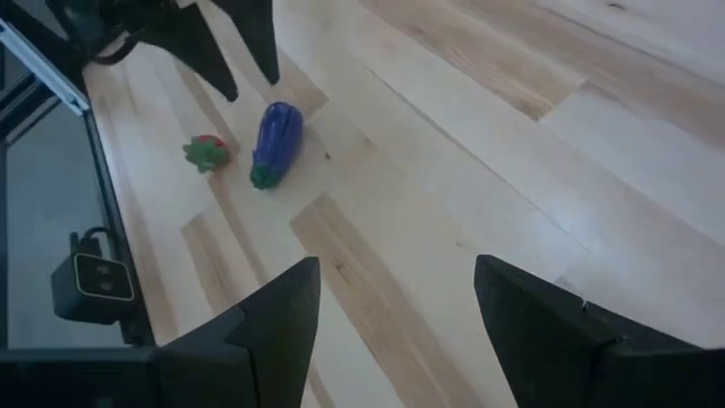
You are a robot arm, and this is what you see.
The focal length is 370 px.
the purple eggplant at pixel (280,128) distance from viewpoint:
11.7 inches
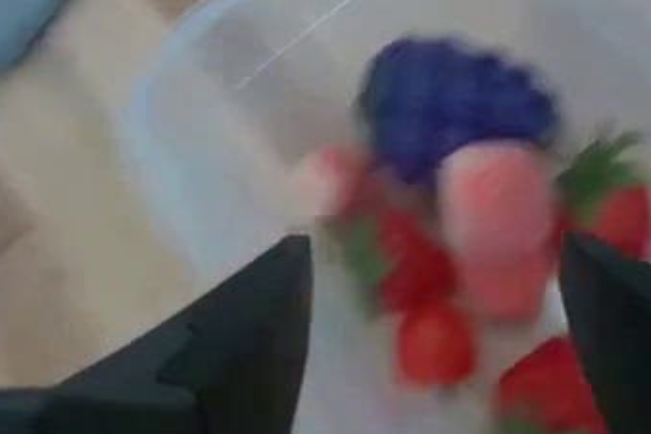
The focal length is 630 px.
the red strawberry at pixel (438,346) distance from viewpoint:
7.0 inches
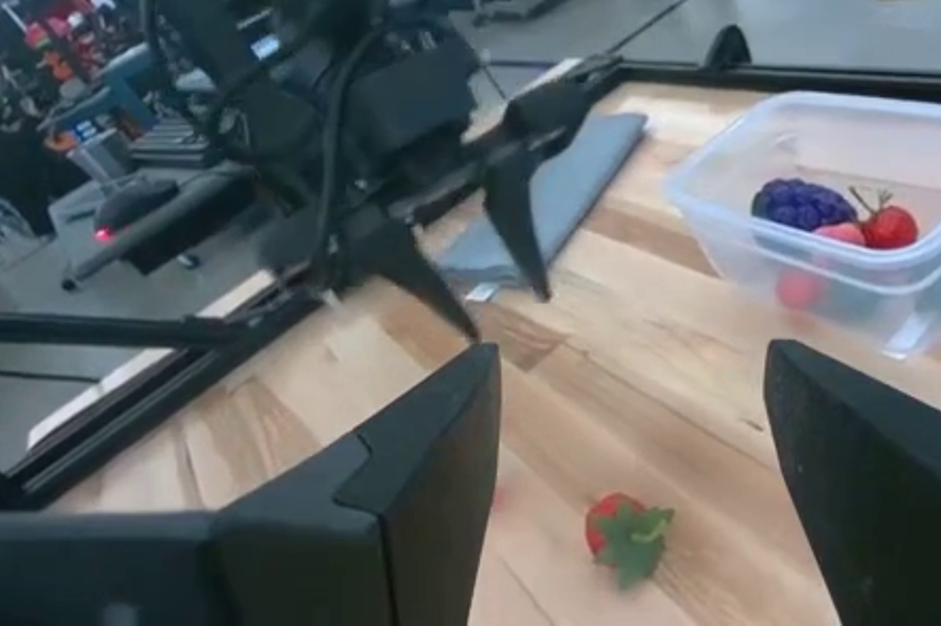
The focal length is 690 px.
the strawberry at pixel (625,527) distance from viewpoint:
12.5 inches
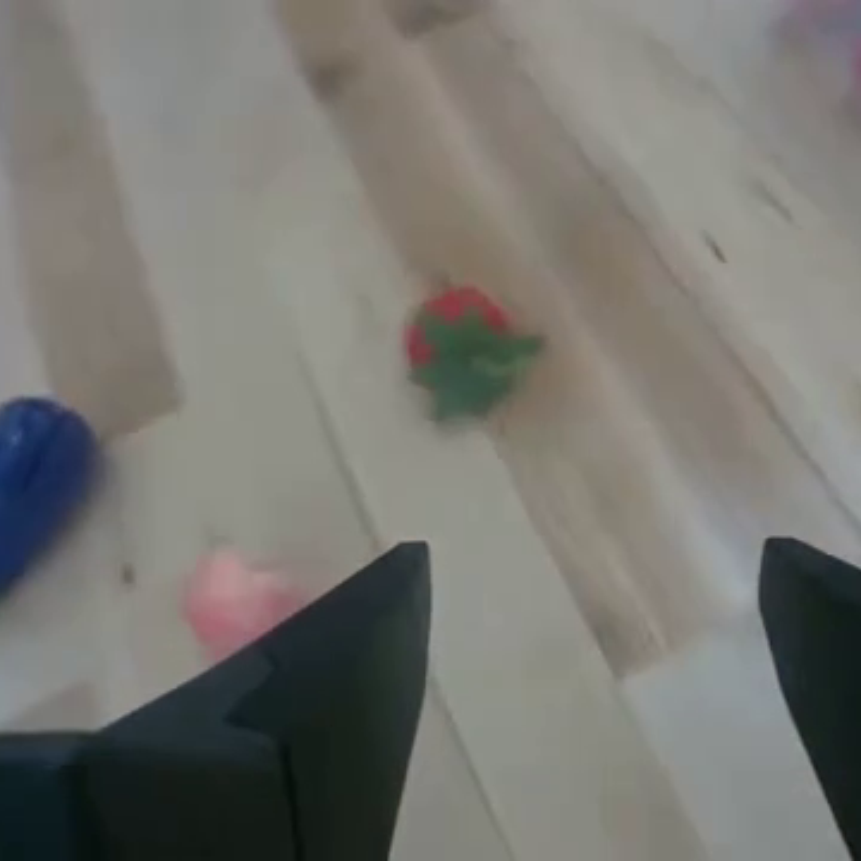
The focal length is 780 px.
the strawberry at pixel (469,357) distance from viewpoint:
9.1 inches
